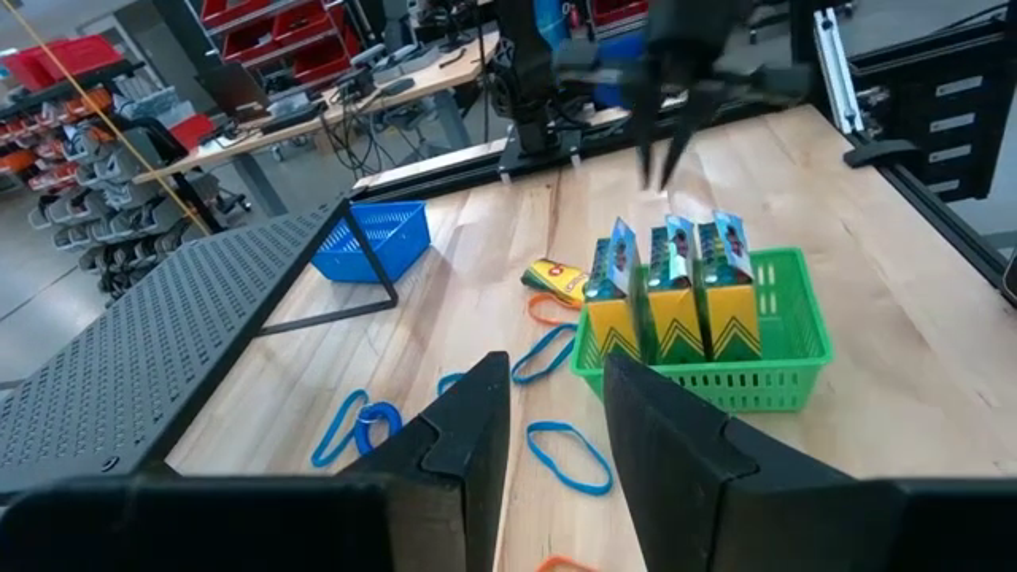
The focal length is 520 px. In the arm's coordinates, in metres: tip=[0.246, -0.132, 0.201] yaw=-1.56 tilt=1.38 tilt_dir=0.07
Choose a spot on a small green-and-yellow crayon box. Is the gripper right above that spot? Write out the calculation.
Small green-and-yellow crayon box: pixel (676, 326)
Where the gripper would land: below the image
Offset right in the image ≈ 0.054 m
Offset up in the image ≈ 0.173 m
Image right, in the arm's axes = (cos(yaw), sin(yaw)) = (cos(-1.56), sin(-1.56)) = (0.011, -1.000)
Image up, in the arm's axes = (-sin(yaw), cos(yaw)) = (1.000, 0.011)
Move = offset right * image right + offset up * image up = 0.054 * (0.011, -1.000) + 0.173 * (1.000, 0.011) = (0.174, -0.052) m
Goal = tip + move = (0.246, -0.132) + (0.174, -0.052) = (0.420, -0.184) m
Distance to move = sqrt(0.174^2 + (-0.052)^2) = 0.182 m
Lined up (within 0.02 m)? 0.182 >= 0.02, so no
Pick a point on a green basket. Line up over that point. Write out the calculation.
Green basket: pixel (768, 383)
Where the gripper would land: below the image
Offset right in the image ≈ 0.096 m
Offset up in the image ≈ 0.147 m
Image right, in the arm's axes = (cos(yaw), sin(yaw)) = (cos(-1.56), sin(-1.56)) = (0.011, -1.000)
Image up, in the arm's axes = (-sin(yaw), cos(yaw)) = (1.000, 0.011)
Move = offset right * image right + offset up * image up = 0.096 * (0.011, -1.000) + 0.147 * (1.000, 0.011) = (0.148, -0.094) m
Goal = tip + move = (0.246, -0.132) + (0.148, -0.094) = (0.394, -0.226) m
Distance to move = sqrt(0.148^2 + (-0.094)^2) = 0.175 m
Lined up to begin with (within 0.02 m)? 0.175 >= 0.02, so no
